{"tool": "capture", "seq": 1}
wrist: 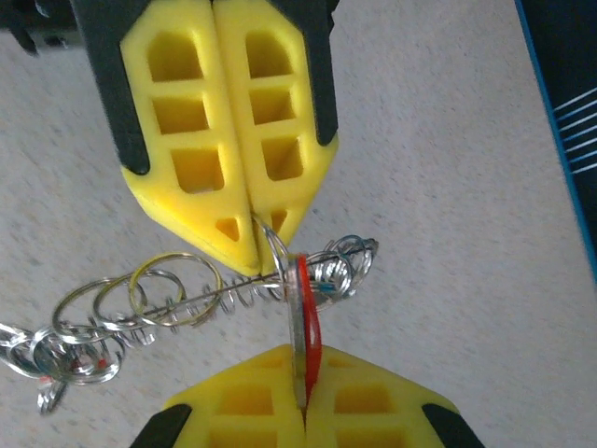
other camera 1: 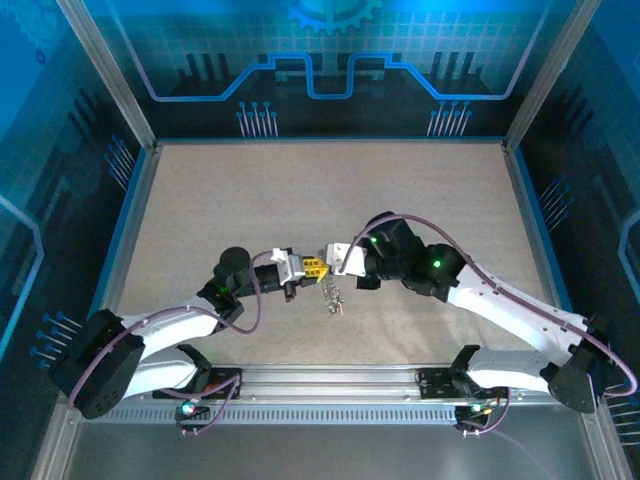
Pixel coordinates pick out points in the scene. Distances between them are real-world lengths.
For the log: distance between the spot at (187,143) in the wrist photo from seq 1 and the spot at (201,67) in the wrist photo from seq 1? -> 0.6 inches
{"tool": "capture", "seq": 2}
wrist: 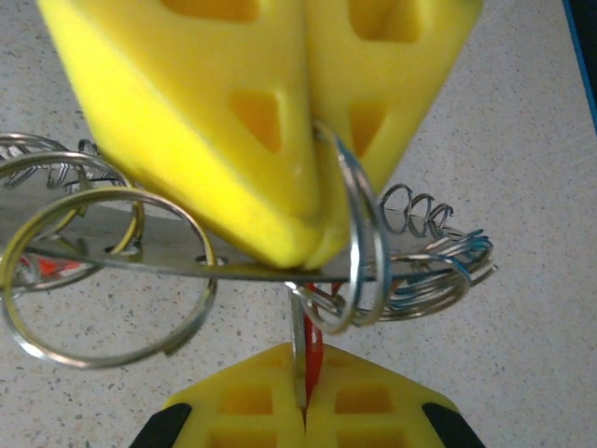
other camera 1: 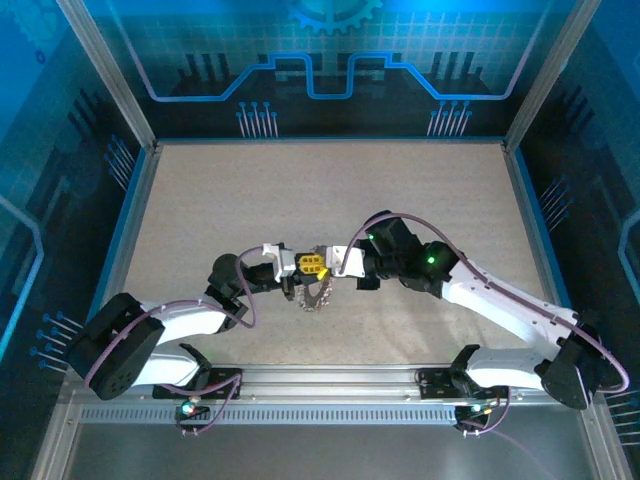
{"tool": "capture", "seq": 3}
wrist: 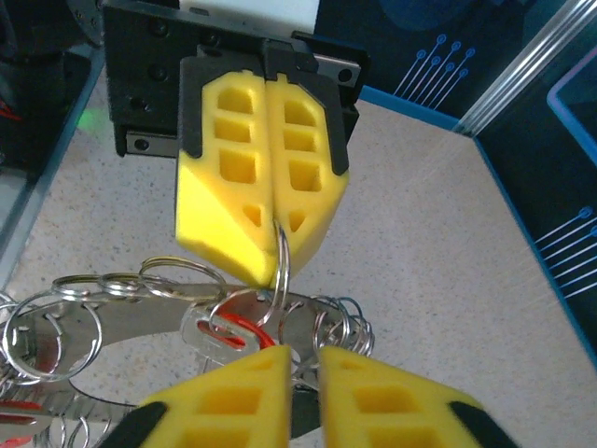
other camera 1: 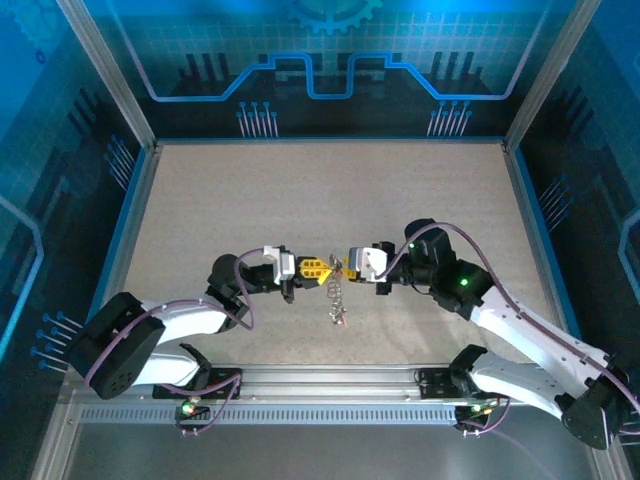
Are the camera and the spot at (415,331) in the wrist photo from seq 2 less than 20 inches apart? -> Yes
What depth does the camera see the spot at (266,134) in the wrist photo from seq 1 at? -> 3.3 inches
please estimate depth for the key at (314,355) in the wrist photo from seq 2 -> 3.0 inches
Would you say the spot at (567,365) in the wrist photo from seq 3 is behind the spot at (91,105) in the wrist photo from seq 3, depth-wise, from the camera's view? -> Yes
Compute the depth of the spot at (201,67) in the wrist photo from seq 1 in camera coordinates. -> 3.0 inches
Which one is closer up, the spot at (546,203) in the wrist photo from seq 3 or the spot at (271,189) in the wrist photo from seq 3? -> The spot at (271,189) in the wrist photo from seq 3
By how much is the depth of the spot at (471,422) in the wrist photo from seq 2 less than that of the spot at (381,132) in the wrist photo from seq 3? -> 13.2 inches
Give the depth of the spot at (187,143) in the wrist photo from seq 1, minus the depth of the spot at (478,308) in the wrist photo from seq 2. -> -10.9 inches
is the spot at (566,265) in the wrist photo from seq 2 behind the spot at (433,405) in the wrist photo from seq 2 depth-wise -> Yes
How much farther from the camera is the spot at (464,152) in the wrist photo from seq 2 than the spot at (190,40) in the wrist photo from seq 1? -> 12.9 inches
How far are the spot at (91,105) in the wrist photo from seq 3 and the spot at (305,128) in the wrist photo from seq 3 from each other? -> 16.0 inches
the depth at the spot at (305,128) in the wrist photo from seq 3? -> 4.5 inches
